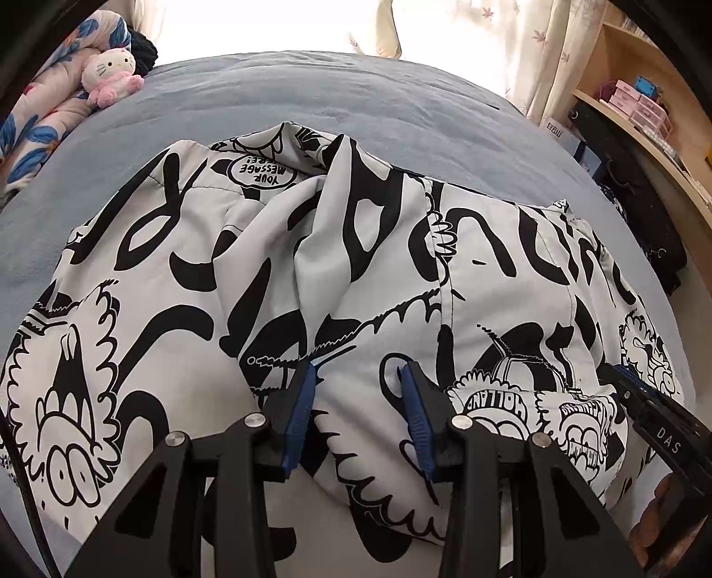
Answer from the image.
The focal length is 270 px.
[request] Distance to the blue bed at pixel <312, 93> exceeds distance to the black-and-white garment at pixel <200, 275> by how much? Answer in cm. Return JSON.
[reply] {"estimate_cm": 20.8}
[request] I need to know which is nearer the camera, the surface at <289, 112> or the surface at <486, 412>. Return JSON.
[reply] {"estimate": "surface at <486, 412>"}
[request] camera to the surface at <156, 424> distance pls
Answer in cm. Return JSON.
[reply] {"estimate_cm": 9.3}
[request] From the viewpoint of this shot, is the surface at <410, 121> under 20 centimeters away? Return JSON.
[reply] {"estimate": false}
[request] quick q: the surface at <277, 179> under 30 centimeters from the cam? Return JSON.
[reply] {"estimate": true}
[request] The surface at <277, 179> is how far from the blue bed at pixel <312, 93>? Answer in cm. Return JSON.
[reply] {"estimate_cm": 30.4}
